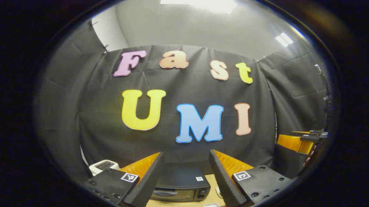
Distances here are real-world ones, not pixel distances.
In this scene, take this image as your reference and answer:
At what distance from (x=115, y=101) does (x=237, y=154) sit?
1.09m

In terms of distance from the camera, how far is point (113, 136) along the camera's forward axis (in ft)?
1.86

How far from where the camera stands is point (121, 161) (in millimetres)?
534

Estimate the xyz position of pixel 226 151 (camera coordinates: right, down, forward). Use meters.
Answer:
(0.326, 0.419, 0.632)

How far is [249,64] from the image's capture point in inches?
33.96

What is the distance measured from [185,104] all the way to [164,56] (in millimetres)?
534

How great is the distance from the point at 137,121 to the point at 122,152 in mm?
322

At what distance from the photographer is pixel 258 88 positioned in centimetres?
77.1

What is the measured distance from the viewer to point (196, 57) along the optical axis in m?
0.81

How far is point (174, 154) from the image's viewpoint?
0.60 m

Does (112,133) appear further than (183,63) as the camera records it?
No

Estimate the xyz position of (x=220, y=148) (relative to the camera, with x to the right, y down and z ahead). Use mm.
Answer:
(274, 389, 639)

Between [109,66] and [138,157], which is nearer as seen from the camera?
[138,157]

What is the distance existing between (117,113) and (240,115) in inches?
37.46

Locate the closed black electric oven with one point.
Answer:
(180,186)

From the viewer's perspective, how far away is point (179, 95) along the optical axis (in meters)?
0.71

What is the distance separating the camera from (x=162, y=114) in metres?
0.66
